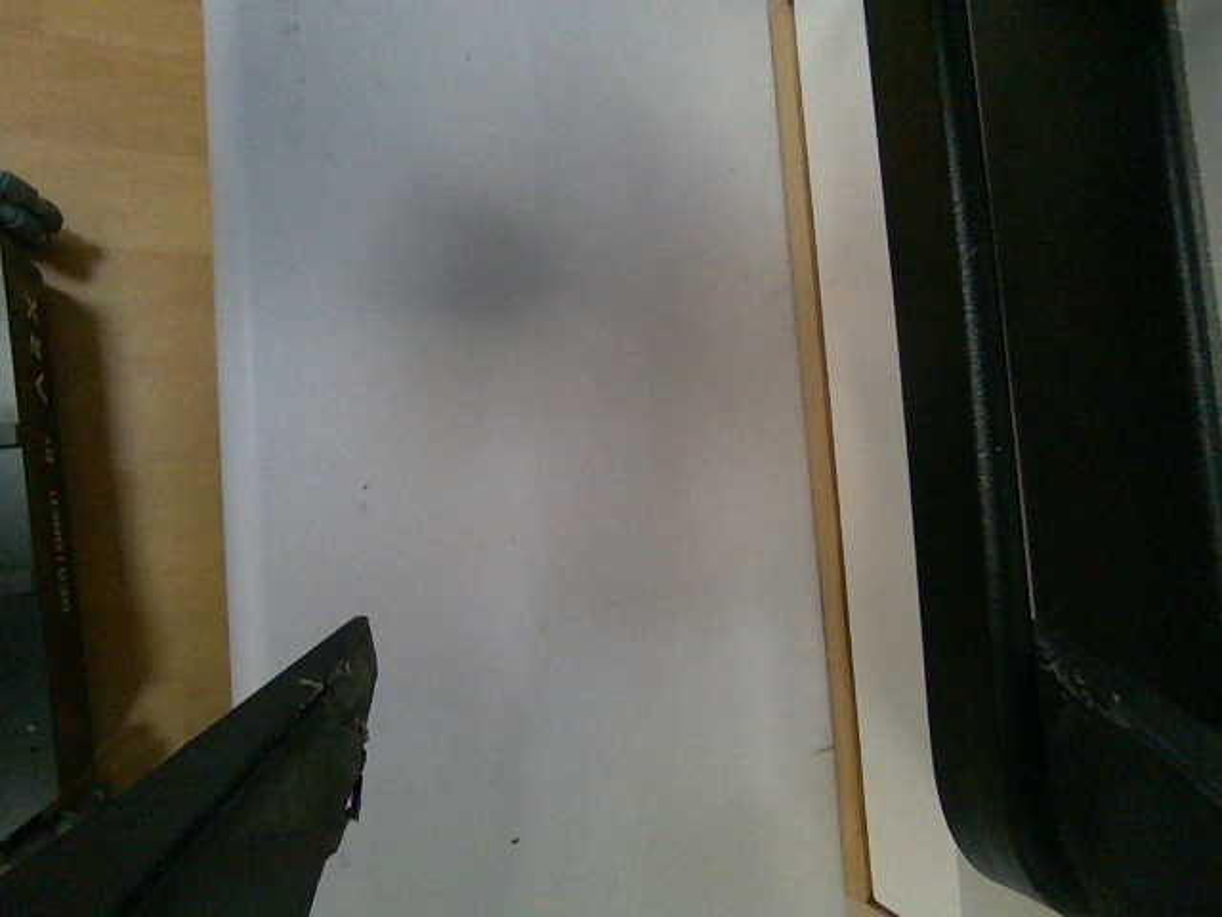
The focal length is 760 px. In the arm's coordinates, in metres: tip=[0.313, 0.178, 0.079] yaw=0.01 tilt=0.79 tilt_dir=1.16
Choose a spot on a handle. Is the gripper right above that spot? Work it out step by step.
Handle: at (984, 575)
Spot straight below the gripper: (454, 617)
Offset right in the picture ≈ 0.028 m
Offset up in the picture ≈ 0.008 m
Picture right, in the arm's axes = (cos(yaw), sin(yaw)) = (cos(0.01), sin(0.01)) = (1.000, 0.010)
Picture up, in the arm's axes = (-sin(yaw), cos(yaw)) = (-0.010, 1.000)
Move = offset right × picture right + offset up × picture up = 0.028 × (1.000, 0.010) + 0.008 × (-0.010, 1.000) = (0.028, 0.008) m
Target = tip + move = (0.313, 0.178) + (0.028, 0.008) = (0.341, 0.186) m
Distance to move = √(0.028² + 0.008²) = 0.029 m
Lined up (within 0.02 m)? 0.029 ≥ 0.02, so no
